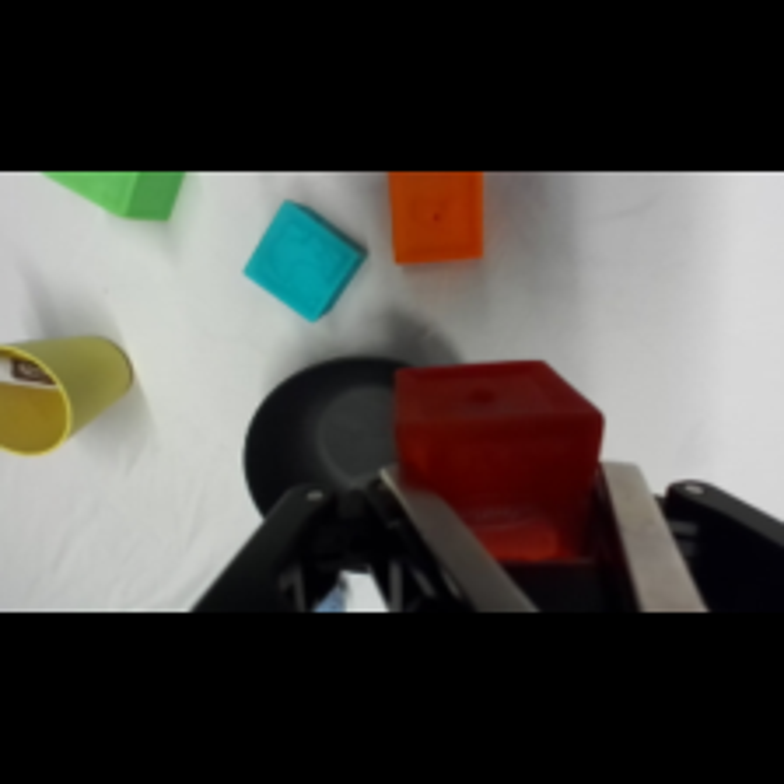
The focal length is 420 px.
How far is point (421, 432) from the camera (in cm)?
10.4
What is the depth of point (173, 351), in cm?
34.2
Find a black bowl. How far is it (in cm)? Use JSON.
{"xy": [323, 439], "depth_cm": 35.2}
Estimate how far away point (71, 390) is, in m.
0.276
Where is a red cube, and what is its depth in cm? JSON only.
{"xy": [498, 439], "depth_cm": 10.4}
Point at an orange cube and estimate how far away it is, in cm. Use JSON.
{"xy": [435, 215], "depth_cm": 25.3}
